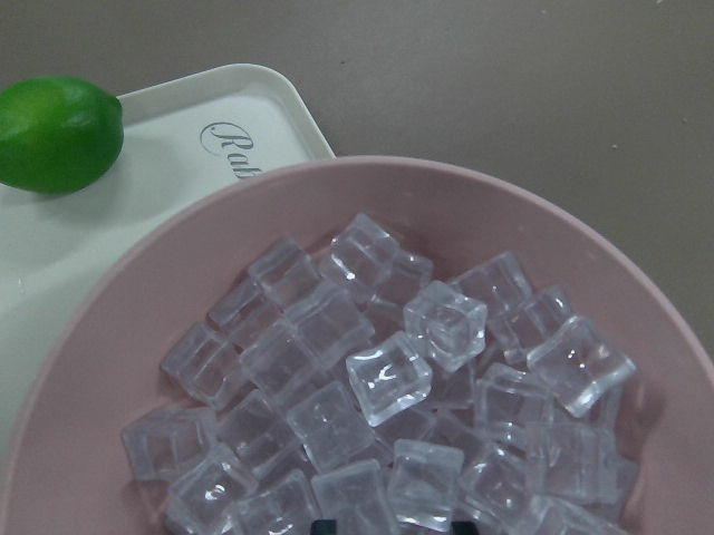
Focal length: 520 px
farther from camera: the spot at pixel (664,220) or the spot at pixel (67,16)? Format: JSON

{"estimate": "spot at pixel (67,16)"}

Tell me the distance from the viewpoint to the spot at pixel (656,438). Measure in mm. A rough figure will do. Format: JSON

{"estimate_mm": 168}

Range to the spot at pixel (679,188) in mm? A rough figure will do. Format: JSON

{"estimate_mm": 309}

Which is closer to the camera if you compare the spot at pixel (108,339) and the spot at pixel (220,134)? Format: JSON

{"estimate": "spot at pixel (108,339)"}

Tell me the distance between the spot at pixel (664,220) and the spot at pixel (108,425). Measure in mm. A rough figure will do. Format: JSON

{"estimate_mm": 300}

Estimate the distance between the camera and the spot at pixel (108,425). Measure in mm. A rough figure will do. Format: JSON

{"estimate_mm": 167}

